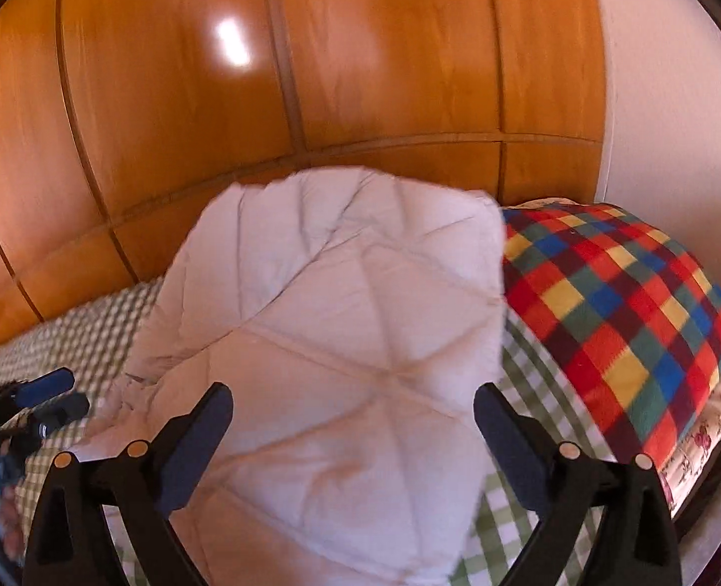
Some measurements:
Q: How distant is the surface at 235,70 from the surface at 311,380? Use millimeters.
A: Around 465 millimetres, point to point.
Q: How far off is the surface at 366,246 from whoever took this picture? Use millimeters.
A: 174 millimetres from the camera.
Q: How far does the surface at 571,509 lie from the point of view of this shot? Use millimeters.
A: Looks like 43 millimetres.
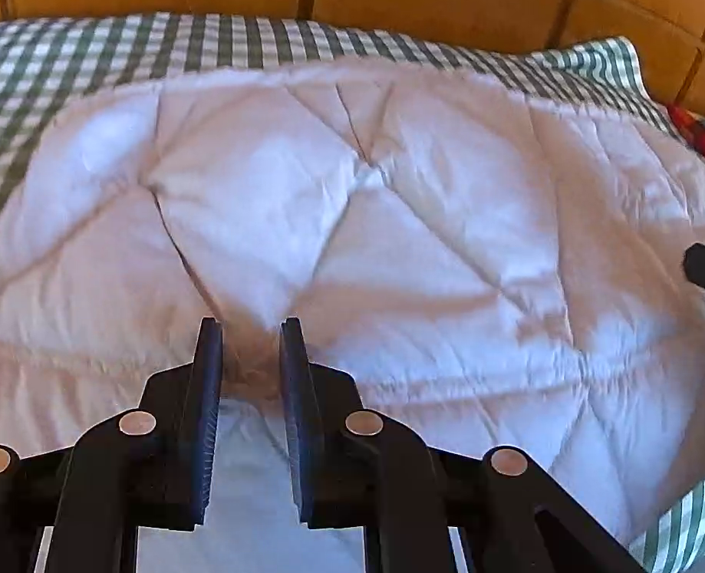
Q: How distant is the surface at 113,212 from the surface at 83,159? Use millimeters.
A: Around 39 millimetres, point to point.
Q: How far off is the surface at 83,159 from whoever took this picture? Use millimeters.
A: 173 millimetres from the camera.
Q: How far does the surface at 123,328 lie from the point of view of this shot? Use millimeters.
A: Looks like 134 millimetres.
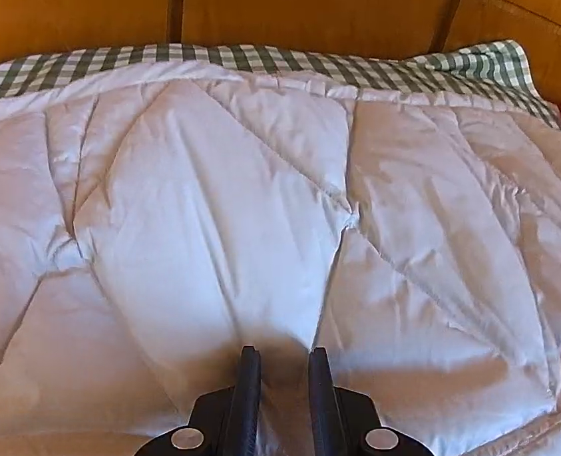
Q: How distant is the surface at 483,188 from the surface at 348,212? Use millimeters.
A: Around 88 millimetres, point to point.
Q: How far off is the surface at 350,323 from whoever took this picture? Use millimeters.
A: 136 millimetres from the camera.
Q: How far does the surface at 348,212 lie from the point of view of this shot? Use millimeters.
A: Looks like 169 millimetres.
